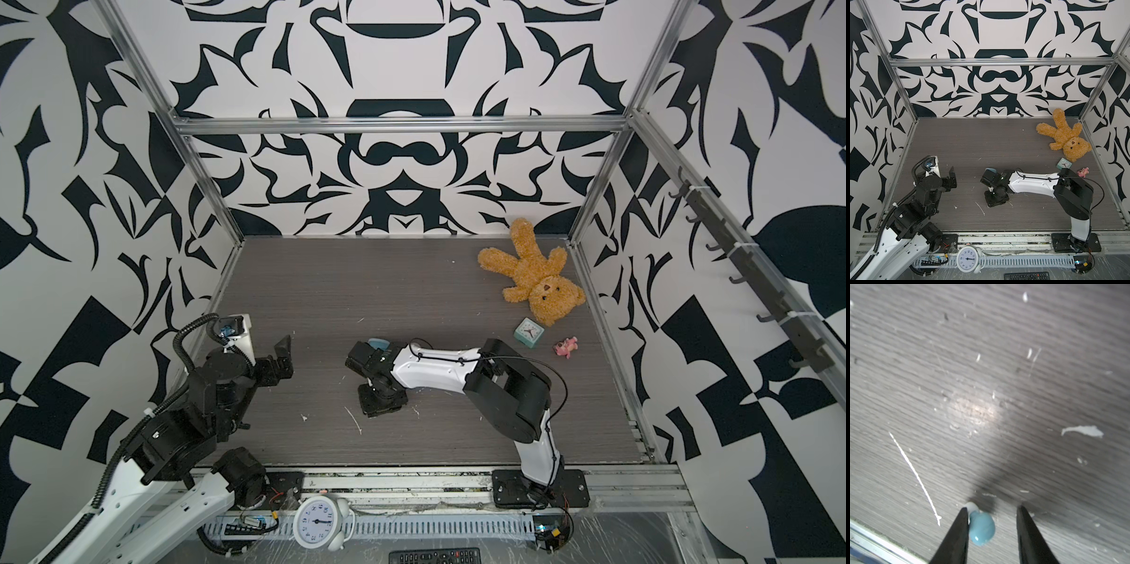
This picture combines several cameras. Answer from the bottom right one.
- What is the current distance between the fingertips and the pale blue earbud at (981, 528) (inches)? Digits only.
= 0.5
